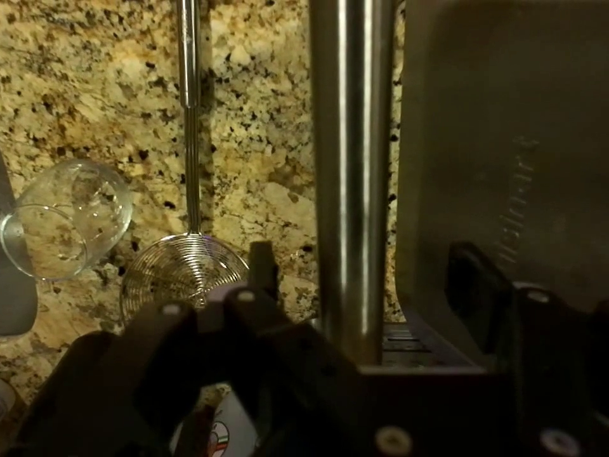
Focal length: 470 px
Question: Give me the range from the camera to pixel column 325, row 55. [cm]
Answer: 10.3 centimetres

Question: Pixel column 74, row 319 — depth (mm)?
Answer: 511 millimetres

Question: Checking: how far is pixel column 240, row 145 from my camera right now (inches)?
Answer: 16.5 inches

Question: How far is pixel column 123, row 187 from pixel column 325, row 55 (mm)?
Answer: 373 millimetres

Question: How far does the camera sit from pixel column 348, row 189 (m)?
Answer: 0.117 metres

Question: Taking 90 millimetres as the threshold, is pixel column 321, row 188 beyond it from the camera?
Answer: yes

